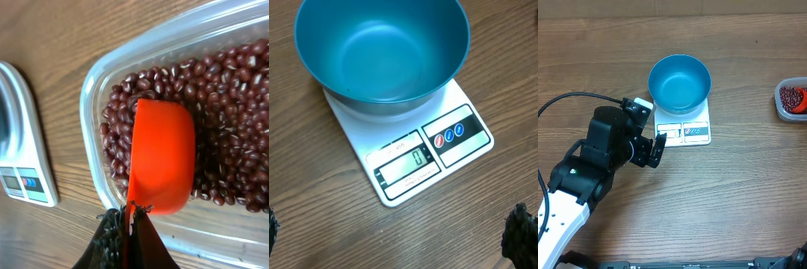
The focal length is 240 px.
offset fingertips→the blue bowl at pixel [378, 60], gripper frame, all three axes Answer: Left: 2 cm / up: 2 cm / forward: 23 cm.
left or right of the jaws: the scale at pixel [427, 156] Answer: Right.
How far ahead of your fingertips is the scale at pixel [427, 156], counting only the way the gripper faces? Answer: 16 cm.
